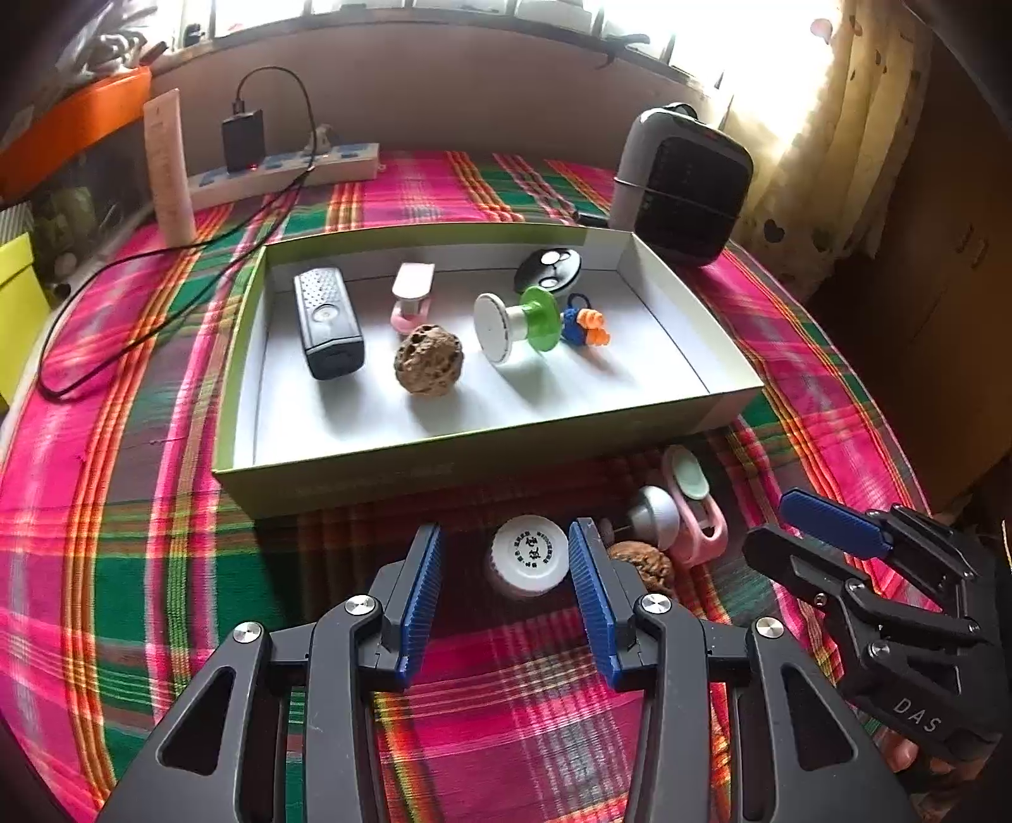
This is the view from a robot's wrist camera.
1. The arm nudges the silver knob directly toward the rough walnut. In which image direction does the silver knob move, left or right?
left
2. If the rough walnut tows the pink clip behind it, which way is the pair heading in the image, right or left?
left
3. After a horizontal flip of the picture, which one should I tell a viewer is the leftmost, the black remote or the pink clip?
the pink clip
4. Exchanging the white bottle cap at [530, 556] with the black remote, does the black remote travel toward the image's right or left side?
right
